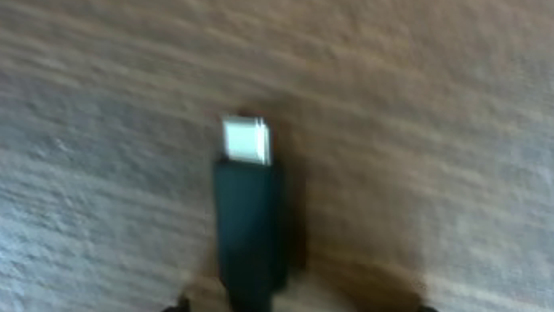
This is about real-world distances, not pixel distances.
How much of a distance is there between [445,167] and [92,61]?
0.062 meters

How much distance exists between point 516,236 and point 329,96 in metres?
0.042

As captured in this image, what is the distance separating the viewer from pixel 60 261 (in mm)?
97

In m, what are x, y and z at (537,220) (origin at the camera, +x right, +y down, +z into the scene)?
(0.046, 0.011, 0.089)

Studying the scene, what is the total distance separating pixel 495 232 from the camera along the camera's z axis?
9.0 cm

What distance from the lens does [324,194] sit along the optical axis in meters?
0.090

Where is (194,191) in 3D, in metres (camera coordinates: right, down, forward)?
(-0.014, 0.006, 0.091)

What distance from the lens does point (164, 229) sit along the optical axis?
0.308 feet

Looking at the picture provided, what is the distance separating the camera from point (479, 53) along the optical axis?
3.23 inches

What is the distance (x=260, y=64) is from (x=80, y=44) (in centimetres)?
2.9

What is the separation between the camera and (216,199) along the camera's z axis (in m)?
0.088

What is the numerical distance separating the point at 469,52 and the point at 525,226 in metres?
0.033

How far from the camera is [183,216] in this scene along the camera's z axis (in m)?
0.093

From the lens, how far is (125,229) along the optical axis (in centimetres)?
9.4

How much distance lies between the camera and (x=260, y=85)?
3.37 inches

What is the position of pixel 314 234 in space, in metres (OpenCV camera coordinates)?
(0.007, 0.014, 0.092)

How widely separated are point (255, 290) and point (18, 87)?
0.053 m

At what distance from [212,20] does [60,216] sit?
44mm
